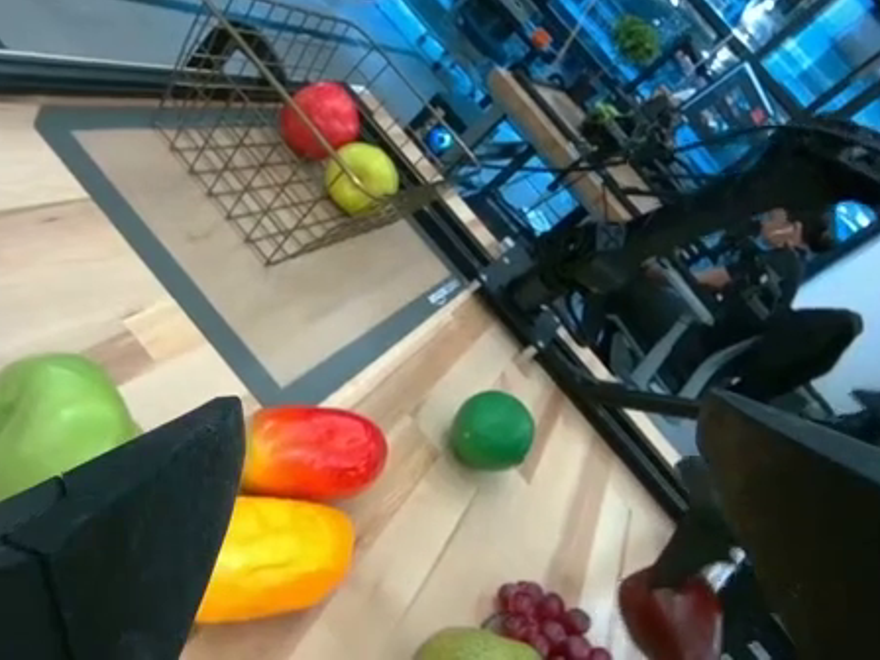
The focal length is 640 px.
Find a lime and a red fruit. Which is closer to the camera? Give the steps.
Lime: pixel (492, 431), depth ≈ 53.4 cm
Red fruit: pixel (317, 450), depth ≈ 36.7 cm
Depths: 36.7 < 53.4
Closer to the camera: red fruit
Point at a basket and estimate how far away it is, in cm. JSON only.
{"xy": [270, 48], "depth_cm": 71.3}
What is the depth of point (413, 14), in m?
4.214
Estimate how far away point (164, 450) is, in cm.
8.3
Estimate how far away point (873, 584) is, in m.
0.071
